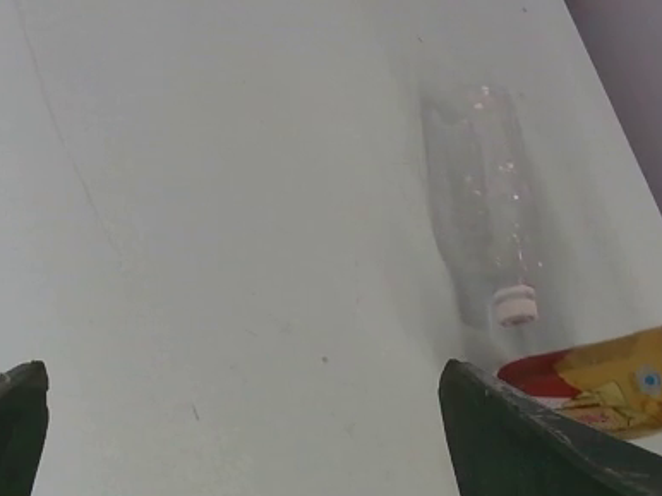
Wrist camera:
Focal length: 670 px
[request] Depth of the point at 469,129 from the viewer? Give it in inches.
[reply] 24.2
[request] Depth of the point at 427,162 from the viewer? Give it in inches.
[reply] 23.3
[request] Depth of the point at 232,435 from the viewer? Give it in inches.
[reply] 15.2
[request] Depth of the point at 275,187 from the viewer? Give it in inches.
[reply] 18.8
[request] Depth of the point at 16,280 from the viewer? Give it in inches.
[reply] 13.6
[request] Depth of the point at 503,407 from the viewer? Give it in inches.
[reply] 4.5
